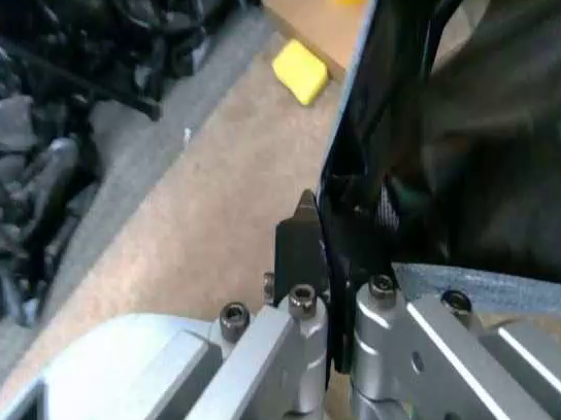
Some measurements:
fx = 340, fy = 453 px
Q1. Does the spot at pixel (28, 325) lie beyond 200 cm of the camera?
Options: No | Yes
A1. No

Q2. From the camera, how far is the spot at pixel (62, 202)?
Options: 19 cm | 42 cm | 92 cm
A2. 92 cm

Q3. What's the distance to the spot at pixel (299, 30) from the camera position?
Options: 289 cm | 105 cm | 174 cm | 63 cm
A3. 63 cm

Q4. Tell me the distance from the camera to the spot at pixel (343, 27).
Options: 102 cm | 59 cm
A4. 59 cm

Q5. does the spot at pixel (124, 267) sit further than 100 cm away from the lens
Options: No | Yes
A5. No

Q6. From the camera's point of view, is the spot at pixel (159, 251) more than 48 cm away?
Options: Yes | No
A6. Yes

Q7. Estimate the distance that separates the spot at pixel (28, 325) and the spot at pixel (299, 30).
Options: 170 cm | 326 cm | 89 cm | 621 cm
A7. 89 cm

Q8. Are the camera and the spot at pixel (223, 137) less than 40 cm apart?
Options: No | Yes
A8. No

